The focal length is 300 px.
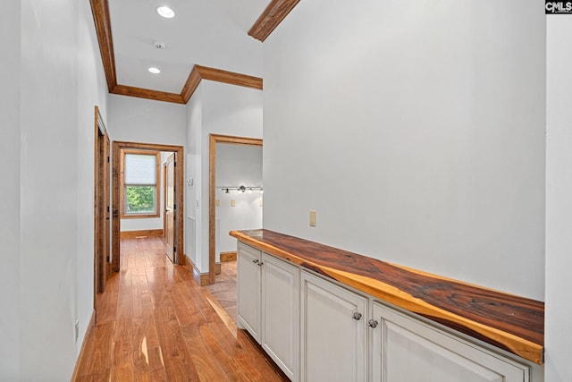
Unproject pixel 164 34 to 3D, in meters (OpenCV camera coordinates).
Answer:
(-1.27, -1.65, 3.12)

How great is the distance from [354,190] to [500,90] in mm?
879

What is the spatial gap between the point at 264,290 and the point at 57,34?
189 centimetres

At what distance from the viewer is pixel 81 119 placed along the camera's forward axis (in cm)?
213

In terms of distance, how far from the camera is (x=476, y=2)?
3.82 ft

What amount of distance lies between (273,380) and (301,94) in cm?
207

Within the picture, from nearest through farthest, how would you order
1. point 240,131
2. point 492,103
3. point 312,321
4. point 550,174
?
point 550,174, point 492,103, point 312,321, point 240,131

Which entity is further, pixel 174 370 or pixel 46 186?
pixel 174 370

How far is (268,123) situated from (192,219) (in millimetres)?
2363

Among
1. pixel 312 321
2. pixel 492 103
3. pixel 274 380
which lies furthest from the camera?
pixel 274 380

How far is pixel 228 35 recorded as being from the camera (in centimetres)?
310

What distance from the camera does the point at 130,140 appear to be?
4715mm

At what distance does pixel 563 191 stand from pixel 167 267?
515 centimetres

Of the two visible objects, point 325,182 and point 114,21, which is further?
point 114,21

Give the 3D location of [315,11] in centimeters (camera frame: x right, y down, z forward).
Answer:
(21, -132, 217)

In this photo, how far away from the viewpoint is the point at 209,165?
13.2ft

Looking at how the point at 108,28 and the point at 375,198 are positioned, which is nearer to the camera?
the point at 375,198

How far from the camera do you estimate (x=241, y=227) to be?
17.6 feet

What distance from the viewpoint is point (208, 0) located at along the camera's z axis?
2.55 meters

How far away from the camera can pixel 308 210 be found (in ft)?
7.29

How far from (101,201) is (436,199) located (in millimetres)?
3723

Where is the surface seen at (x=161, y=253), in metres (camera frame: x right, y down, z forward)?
(-2.52, 1.26, 5.98)

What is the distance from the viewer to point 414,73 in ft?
4.66
